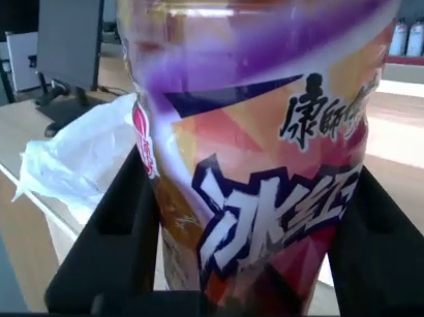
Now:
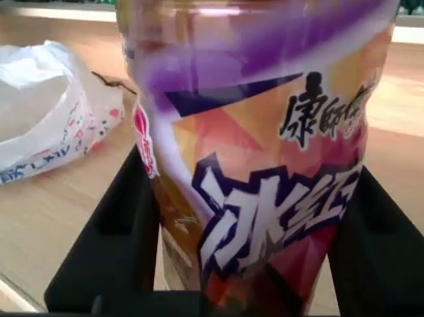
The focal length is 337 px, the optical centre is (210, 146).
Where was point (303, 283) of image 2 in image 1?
on the gripper
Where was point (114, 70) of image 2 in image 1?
hidden
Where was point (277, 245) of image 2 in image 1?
on the gripper
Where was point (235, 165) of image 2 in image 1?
moved
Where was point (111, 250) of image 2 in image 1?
on the gripper
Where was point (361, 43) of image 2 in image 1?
on the gripper
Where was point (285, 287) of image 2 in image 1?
on the gripper
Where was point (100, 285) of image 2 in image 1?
on the gripper
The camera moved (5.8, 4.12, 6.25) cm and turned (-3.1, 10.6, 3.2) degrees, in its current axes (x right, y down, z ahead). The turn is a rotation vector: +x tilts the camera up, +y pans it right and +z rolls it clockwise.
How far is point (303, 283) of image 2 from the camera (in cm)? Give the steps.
Same point in image 1: it moves with the camera, so can't triangulate
Depth by eye ≈ 9.0 cm
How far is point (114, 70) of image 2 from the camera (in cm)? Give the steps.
Same point in image 1: hidden, so can't triangulate
Depth by eye ≈ 85.1 cm
